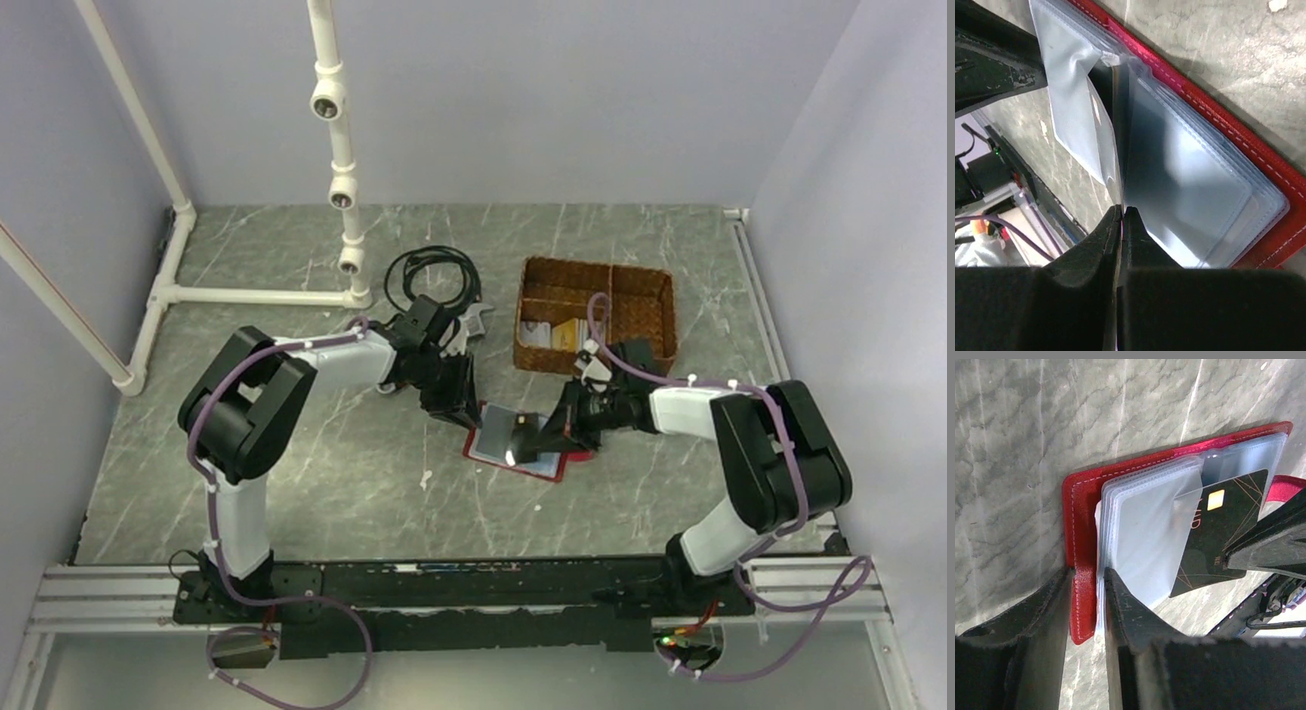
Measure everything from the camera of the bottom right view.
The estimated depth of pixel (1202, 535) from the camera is nineteen centimetres.
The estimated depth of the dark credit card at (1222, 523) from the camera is nineteen centimetres.
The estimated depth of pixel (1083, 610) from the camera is seventeen centimetres.
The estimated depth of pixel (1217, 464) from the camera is seventeen centimetres.
